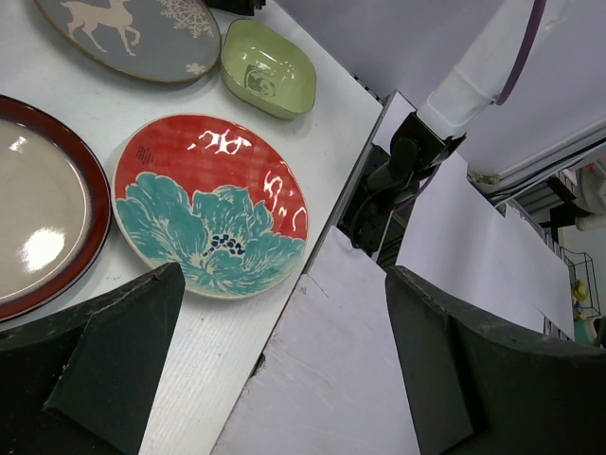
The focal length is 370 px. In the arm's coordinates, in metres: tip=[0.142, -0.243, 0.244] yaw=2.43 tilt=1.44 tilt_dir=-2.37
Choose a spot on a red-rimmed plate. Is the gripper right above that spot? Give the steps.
Red-rimmed plate: pixel (206, 199)
Going straight down, the gripper lands at: (146, 363)
Error right in the picture ~ 0.026 m
Error up in the picture ~ 0.172 m
Picture right, in the arm's axes = (cos(yaw), sin(yaw)) = (cos(2.43), sin(2.43)) = (-0.757, 0.653)
Picture up, in the arm's axes = (-sin(yaw), cos(yaw)) = (-0.653, -0.757)
Move = error right * picture right + error up * picture up = 0.026 * (-0.757, 0.653) + 0.172 * (-0.653, -0.757) = (-0.132, -0.113) m
Goal = tip + move = (0.142, -0.243) + (-0.132, -0.113) = (0.010, -0.356) m
Distance to move = sqrt((-0.132)**2 + (-0.113)**2) = 0.174 m
Lined up (within 0.02 m)? 0.174 >= 0.02, so no
